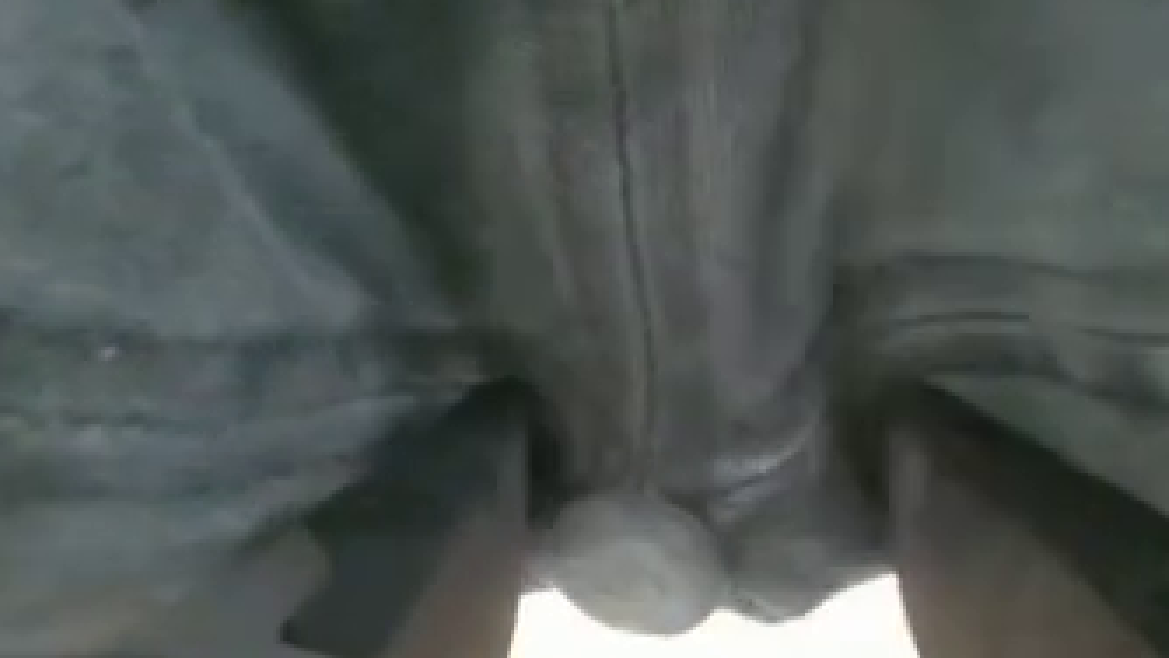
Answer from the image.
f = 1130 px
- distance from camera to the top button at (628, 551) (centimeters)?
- about 11.2 centimeters
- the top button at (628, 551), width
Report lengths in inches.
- about 0.7 inches
